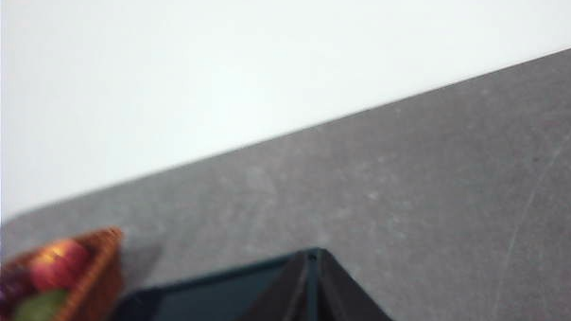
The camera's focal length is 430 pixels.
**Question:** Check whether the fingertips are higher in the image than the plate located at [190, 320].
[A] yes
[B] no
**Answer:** [A]

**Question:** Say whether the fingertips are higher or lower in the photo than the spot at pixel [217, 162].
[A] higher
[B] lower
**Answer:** [B]

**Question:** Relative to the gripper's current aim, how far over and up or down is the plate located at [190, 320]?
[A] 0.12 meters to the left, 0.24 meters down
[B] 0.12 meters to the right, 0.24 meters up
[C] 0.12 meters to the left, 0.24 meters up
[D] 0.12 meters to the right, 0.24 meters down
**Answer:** [A]

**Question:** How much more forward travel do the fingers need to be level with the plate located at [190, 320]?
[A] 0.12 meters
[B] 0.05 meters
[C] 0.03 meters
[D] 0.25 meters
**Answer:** [D]

